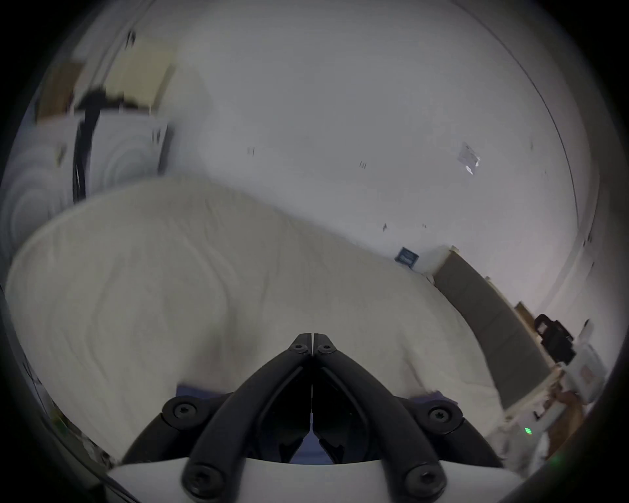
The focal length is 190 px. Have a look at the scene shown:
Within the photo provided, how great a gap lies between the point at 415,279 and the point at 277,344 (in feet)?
3.554

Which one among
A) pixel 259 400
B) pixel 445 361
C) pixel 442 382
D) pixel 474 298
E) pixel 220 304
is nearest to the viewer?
pixel 259 400

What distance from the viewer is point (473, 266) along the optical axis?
53.11 inches

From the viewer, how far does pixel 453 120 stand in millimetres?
803

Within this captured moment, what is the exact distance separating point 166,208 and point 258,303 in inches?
18.38

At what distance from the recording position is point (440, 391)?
406 mm

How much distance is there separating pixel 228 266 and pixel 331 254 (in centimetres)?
46.9

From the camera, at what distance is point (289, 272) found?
565 mm

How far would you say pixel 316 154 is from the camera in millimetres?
983

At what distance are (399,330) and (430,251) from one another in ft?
3.169

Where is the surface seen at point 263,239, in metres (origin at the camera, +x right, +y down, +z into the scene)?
(-0.181, -0.045, 0.642)

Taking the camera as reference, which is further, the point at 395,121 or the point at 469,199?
the point at 469,199

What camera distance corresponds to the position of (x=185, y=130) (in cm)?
86.3

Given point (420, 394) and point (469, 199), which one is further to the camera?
point (469, 199)

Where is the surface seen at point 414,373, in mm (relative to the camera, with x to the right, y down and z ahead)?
(308, 372, 444)

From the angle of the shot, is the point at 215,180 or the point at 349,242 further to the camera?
the point at 349,242

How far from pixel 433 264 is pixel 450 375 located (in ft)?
3.365

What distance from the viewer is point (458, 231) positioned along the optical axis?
1.190 meters

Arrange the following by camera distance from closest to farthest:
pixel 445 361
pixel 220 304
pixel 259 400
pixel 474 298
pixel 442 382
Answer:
1. pixel 259 400
2. pixel 220 304
3. pixel 442 382
4. pixel 445 361
5. pixel 474 298

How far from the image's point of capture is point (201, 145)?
927mm

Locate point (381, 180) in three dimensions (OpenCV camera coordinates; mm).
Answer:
(409, -446, 1047)

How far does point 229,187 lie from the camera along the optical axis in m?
0.906

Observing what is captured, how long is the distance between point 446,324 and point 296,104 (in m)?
1.454
